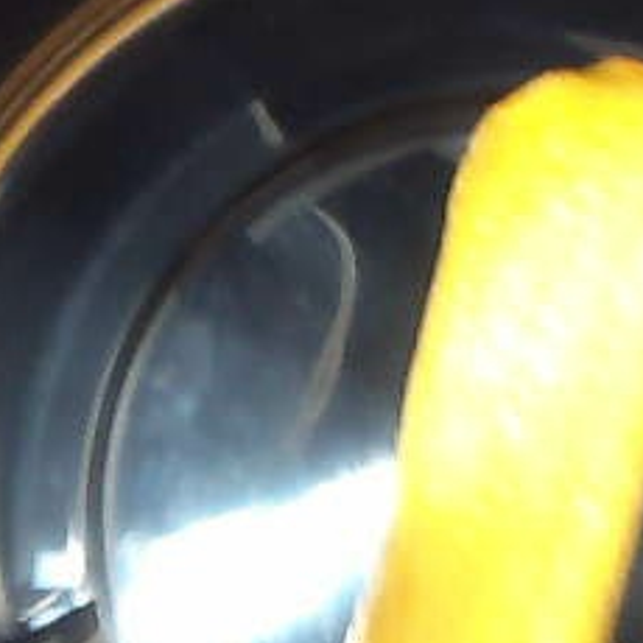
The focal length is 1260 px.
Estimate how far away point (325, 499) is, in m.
0.214
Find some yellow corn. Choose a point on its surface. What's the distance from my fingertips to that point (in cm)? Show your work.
Where the fingertips would meet: at (451, 634), depth ≈ 13.4 cm
Yellow corn: at (529, 535), depth ≈ 15.0 cm
Ahead = object depth − fingertip depth = 15.0 − 13.4 = 1.6 cm
Right of the fingertips ≈ 0.9 cm
Down from the fingertips ≈ -0.9 cm
Total distance = √(ahead² + right² + down²) = √(1.6² + 0.9² + (-0.9)²) = 2.0 cm
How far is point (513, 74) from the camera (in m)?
0.199
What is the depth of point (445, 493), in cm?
15.3
